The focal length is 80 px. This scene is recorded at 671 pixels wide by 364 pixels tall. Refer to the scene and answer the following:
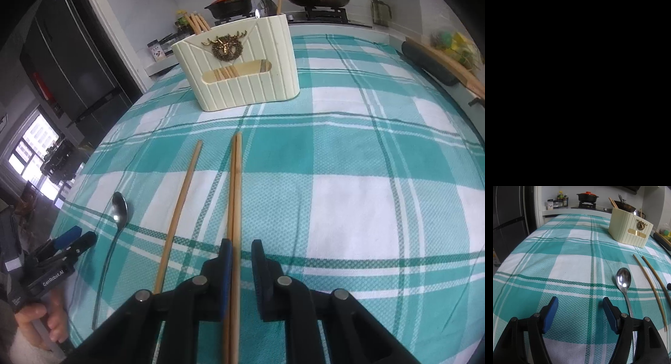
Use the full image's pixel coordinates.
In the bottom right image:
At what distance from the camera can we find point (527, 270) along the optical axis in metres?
0.153

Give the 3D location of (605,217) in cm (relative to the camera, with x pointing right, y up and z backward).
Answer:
(20.0, 49.2, -57.5)

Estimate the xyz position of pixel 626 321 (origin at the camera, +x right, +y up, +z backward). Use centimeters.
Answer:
(4.3, -4.4, -6.3)

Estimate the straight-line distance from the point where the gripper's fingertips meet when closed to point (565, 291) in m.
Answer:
0.025

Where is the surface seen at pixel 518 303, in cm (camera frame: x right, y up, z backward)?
(-10.6, -4.7, -10.5)

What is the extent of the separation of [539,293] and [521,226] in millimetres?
845

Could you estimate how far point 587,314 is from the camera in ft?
0.360

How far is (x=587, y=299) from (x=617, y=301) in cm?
5.0

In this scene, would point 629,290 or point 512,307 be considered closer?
point 512,307

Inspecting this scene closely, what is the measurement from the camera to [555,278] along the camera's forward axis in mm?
148

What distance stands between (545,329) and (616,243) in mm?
309

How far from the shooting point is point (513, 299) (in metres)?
0.107

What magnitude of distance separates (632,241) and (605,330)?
31.3 cm

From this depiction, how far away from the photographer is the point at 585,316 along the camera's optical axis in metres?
0.108

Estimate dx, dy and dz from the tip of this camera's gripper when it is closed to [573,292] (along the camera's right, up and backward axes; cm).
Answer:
(-1.0, 1.0, -0.2)

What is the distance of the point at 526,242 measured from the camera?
23.1 centimetres

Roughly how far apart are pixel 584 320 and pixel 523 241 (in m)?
0.325

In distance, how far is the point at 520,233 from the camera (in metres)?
0.622

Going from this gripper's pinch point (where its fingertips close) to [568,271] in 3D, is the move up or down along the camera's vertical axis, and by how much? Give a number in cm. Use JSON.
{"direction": "up", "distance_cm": 4.4}

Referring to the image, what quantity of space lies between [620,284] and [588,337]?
0.102 meters

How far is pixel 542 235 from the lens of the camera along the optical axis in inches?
10.56

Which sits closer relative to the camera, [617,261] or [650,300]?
[650,300]

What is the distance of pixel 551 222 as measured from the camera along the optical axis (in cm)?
40.6

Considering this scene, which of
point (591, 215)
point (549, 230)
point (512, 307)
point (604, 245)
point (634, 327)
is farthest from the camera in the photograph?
point (591, 215)

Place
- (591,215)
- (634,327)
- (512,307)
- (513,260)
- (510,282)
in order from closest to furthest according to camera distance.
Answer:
(634,327) < (512,307) < (510,282) < (513,260) < (591,215)

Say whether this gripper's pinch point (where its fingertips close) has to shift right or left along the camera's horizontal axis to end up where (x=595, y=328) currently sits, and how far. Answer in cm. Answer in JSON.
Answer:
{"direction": "right", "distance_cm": 2.2}

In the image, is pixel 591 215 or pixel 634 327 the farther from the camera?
pixel 591 215
